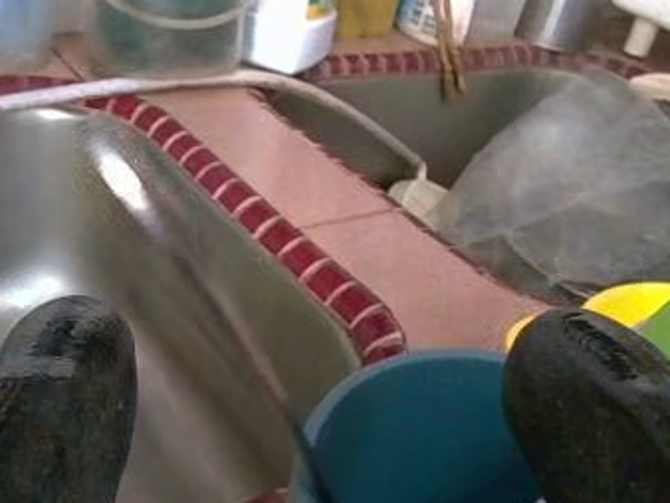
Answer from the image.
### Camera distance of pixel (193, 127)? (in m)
The camera is 0.468 meters from pixel (193, 127).

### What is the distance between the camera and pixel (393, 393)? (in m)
It's 0.163 meters away.

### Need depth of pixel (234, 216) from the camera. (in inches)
Somewhere near 15.9 inches.

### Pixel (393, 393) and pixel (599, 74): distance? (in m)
My estimate is 0.612 meters.

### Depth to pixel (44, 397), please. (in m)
That's 0.072 meters.

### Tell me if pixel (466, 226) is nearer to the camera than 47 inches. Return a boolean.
True

